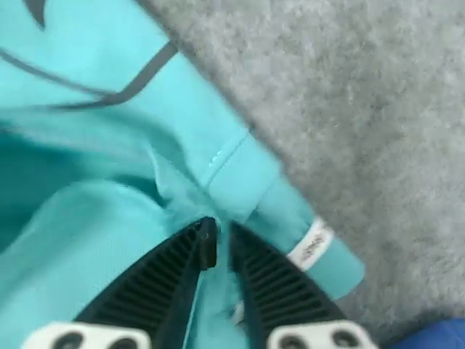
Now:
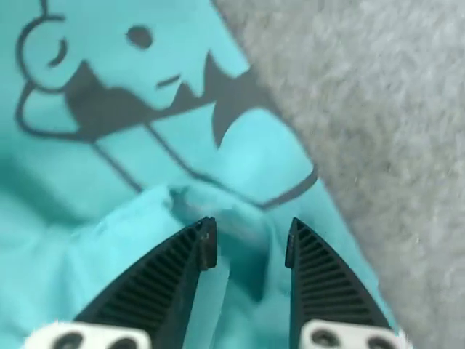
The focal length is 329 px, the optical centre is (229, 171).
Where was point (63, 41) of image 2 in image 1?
out of view
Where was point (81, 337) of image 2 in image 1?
on the gripper
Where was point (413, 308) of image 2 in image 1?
[346, 201]
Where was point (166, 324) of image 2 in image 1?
on the gripper
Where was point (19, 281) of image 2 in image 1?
out of view
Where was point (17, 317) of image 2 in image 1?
out of view
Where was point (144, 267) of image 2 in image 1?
on the gripper
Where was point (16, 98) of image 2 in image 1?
out of view
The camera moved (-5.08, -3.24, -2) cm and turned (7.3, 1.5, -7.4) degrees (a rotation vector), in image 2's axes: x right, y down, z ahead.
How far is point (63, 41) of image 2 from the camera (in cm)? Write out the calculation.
Same point in image 1: out of view, so can't triangulate
Estimated depth ≈ 13.1 cm
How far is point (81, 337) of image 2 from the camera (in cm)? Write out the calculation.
Same point in image 1: it moves with the camera, so can't triangulate
Estimated depth ≈ 7.1 cm
